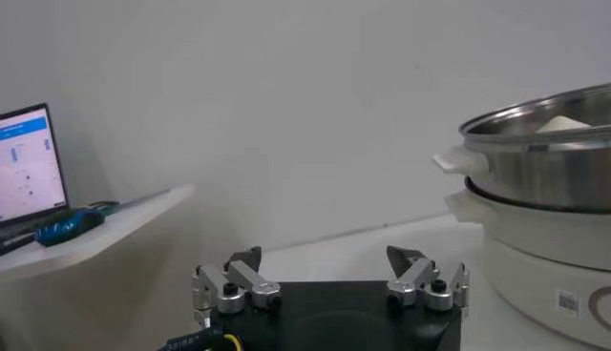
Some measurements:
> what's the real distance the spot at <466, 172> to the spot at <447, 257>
23.0 cm
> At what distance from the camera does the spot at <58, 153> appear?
68.4 cm
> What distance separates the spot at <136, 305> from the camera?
83.0 cm
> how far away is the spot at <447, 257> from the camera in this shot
52.5 cm
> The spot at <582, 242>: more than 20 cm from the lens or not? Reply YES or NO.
YES
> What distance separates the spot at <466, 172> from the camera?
35.0 cm
